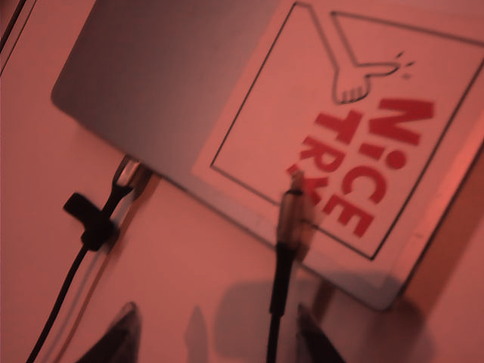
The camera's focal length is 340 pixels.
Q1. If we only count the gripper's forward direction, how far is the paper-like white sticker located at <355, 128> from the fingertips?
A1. About 0.052 meters along the axis.

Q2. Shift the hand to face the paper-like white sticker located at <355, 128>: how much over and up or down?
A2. Needs 0.047 meters right and 0.037 meters up to point at the paper-like white sticker located at <355, 128>.

